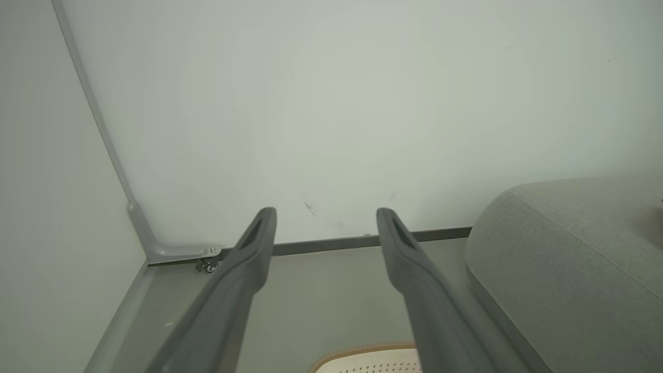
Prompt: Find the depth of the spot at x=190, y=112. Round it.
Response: 0.62 meters, roughly.

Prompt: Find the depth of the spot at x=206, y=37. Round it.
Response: 0.55 meters, roughly.

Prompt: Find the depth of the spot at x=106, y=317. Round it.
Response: 0.54 meters, roughly.

